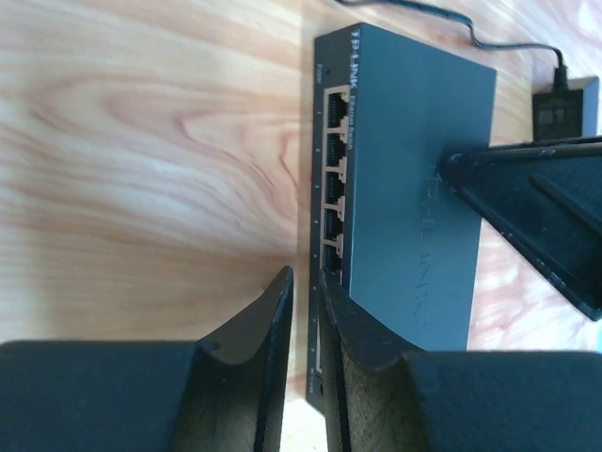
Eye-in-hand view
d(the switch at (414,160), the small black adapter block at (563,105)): 18.7 centimeters.
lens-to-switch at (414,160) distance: 15.2 centimeters.
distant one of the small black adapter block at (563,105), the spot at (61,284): The small black adapter block at (563,105).
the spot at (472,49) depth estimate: 21.2 centimeters.
